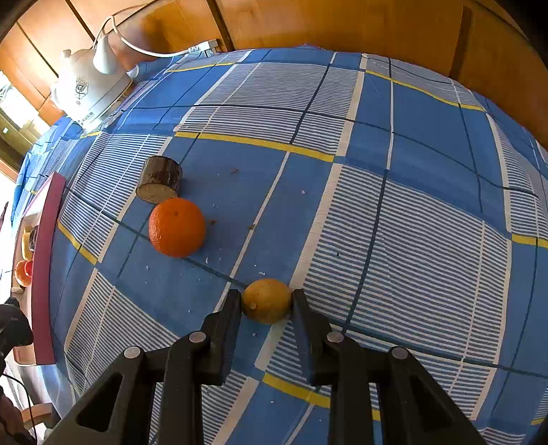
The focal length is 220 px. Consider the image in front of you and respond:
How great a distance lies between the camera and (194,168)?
177 mm

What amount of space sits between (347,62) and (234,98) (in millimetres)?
153

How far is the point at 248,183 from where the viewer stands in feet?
0.526

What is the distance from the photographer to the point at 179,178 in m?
0.160

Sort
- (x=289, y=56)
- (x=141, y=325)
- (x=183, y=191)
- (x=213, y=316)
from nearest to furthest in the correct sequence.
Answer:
(x=213, y=316), (x=141, y=325), (x=183, y=191), (x=289, y=56)

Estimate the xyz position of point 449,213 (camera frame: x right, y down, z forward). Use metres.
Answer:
(0.130, -0.009, 0.124)

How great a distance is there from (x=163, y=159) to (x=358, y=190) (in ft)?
0.477

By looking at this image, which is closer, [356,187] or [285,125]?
[356,187]

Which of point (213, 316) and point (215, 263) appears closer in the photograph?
point (213, 316)

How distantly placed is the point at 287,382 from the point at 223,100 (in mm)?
262

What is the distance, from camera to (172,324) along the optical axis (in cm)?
12.5

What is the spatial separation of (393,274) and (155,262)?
16.6 centimetres

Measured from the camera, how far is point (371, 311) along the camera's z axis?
0.110 meters

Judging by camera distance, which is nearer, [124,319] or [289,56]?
[124,319]

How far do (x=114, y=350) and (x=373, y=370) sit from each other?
0.596 feet

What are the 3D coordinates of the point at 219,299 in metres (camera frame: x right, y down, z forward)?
(-0.034, 0.048, 0.128)

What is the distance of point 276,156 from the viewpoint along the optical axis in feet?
0.543

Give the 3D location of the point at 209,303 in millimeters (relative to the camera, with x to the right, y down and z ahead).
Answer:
(-41, 51, 128)

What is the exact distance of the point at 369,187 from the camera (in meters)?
0.142

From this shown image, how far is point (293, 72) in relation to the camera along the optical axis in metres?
0.216

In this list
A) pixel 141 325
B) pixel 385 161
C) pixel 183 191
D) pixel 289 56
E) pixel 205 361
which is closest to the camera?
pixel 205 361

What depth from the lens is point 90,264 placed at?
15.6cm

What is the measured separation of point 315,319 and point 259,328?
4.3 centimetres
